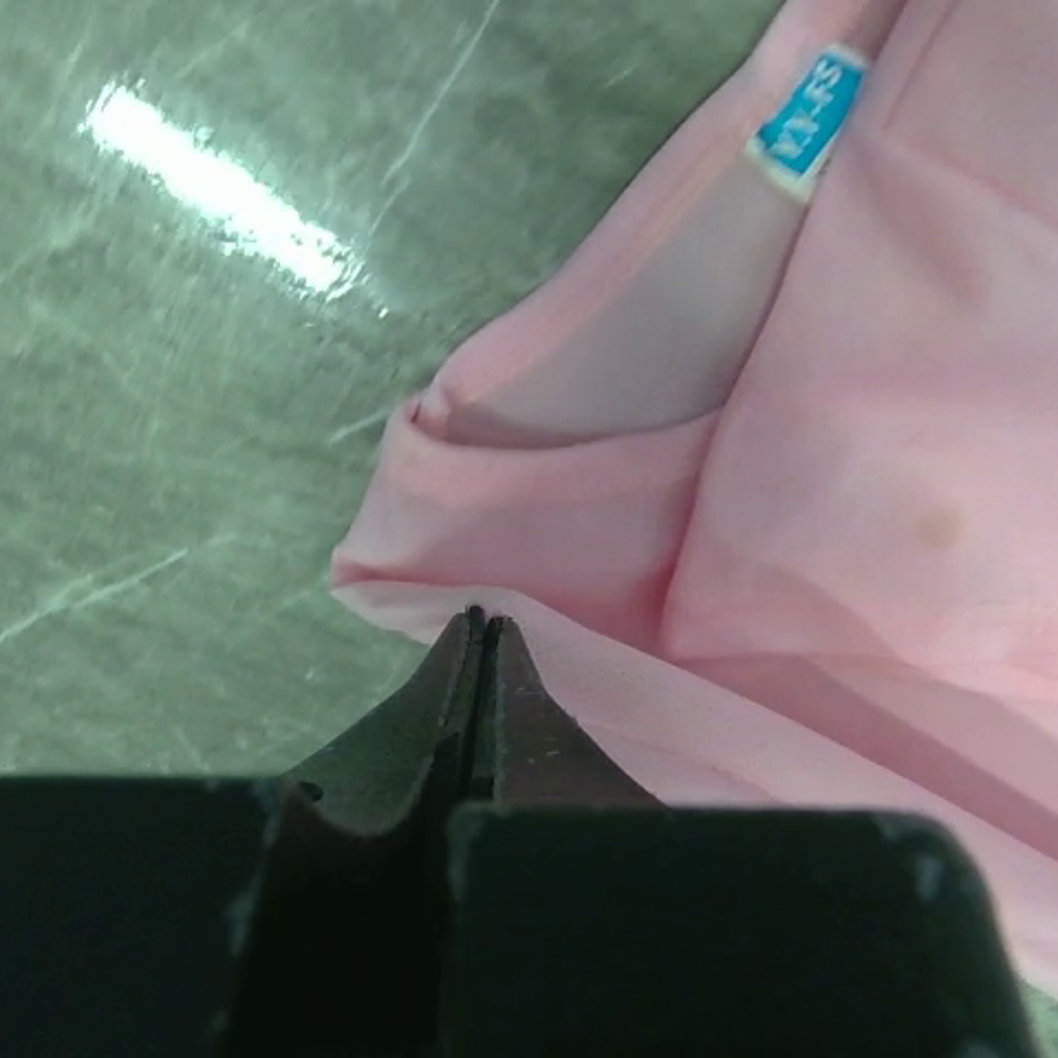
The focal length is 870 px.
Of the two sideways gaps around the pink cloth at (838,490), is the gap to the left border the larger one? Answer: yes
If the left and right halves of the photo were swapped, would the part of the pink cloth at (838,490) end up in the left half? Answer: yes
